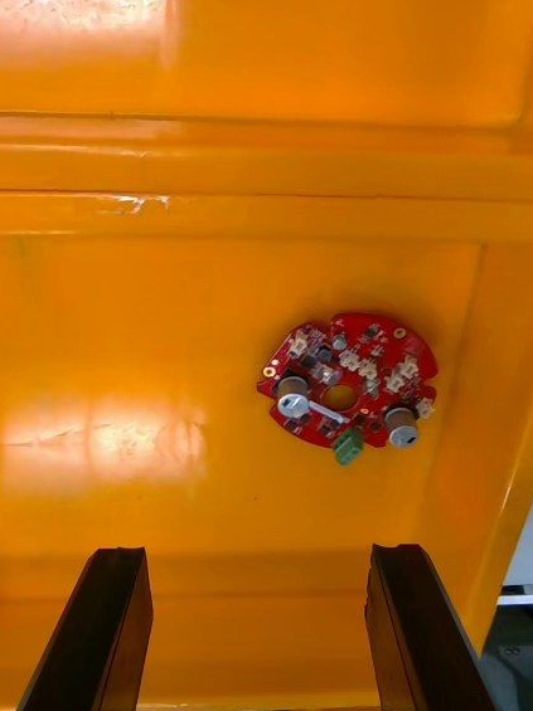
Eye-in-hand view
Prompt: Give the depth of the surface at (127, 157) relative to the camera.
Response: The distance between the lens and the surface at (127, 157) is 153 millimeters.

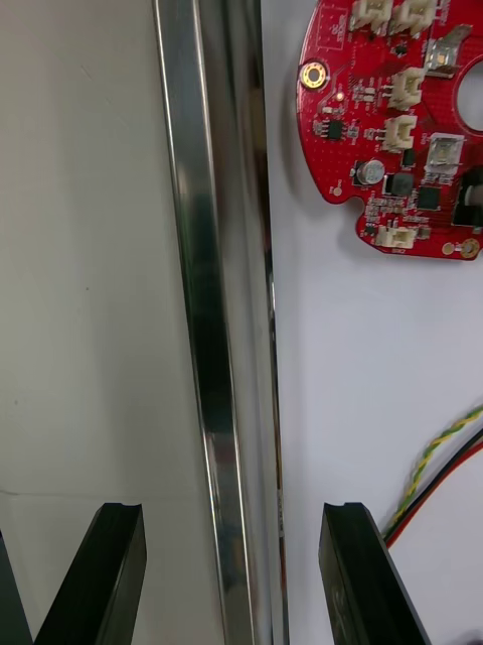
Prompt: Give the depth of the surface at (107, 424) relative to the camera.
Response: The distance between the lens and the surface at (107, 424) is 163 millimeters.

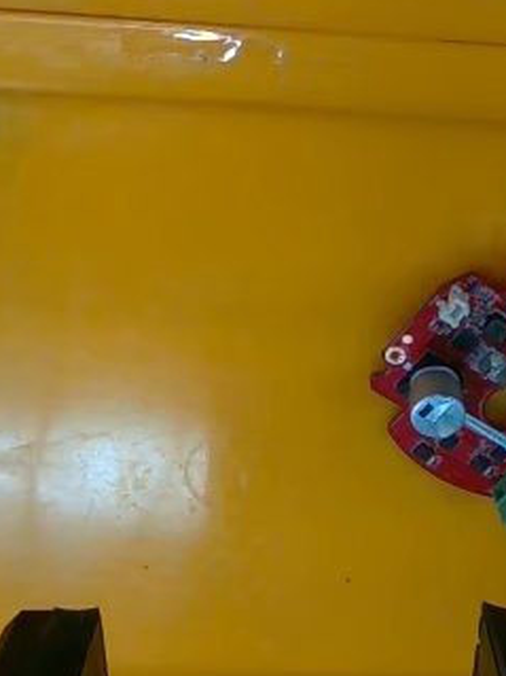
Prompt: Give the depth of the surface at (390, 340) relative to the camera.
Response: The distance between the lens and the surface at (390, 340) is 255 millimeters.

